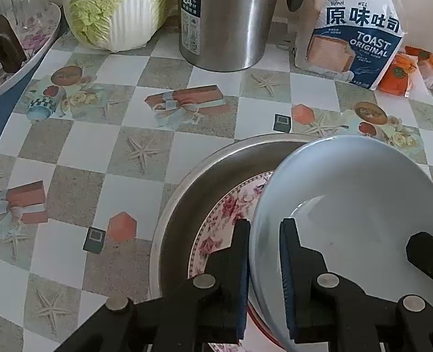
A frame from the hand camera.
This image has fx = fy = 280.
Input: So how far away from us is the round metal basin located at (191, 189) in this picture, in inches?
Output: About 8.5 in from the camera.
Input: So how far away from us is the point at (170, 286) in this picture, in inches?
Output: About 7.2 in from the camera.
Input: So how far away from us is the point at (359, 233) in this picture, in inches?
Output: About 5.7 in from the camera.
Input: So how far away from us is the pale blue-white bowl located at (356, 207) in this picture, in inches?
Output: About 5.8 in from the camera.
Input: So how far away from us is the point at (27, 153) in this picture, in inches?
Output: About 11.5 in from the camera.
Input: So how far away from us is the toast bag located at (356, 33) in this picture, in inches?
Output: About 11.0 in from the camera.
